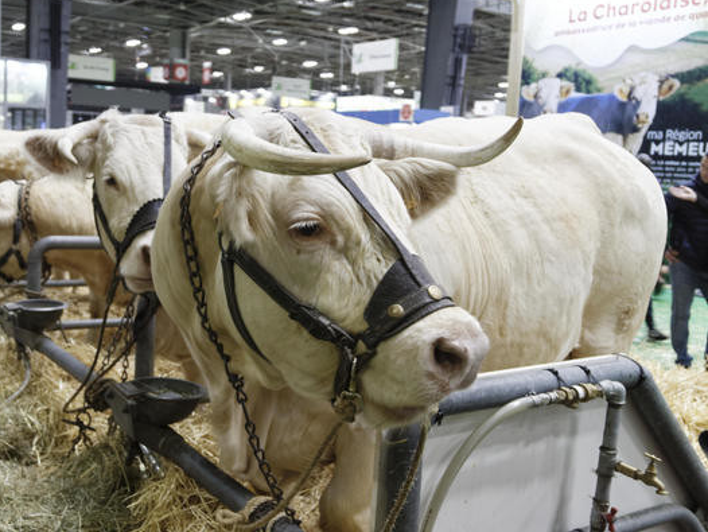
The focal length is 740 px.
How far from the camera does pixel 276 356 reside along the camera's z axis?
1747 mm

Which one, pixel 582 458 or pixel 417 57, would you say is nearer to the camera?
pixel 582 458

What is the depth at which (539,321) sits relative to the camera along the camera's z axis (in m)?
2.70

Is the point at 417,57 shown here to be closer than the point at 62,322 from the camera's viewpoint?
No

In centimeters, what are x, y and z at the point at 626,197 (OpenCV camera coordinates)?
(117, -29, 318)

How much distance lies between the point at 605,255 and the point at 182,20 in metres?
27.6

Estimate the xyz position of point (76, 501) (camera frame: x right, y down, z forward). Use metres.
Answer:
(-1.02, 0.87, 2.70)

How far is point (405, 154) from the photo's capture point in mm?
2060

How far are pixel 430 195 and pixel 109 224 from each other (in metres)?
1.54

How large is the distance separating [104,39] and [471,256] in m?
34.6

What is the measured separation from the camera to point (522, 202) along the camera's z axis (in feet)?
9.16

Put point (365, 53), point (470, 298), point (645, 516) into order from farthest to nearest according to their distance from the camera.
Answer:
point (365, 53), point (470, 298), point (645, 516)

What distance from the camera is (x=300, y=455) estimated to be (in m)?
2.23

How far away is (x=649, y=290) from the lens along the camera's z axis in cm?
339

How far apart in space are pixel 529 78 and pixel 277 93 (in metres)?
14.1

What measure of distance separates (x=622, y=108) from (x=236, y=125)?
8.09 meters

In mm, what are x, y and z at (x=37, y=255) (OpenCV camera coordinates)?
(-1633, -56, 3780)

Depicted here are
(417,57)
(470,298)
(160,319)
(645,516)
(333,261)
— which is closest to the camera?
(333,261)

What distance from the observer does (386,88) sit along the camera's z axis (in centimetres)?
4022

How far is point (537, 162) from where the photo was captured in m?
3.04

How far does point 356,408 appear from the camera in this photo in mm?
1609

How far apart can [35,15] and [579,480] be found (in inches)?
534

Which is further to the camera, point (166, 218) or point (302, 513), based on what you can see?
point (302, 513)
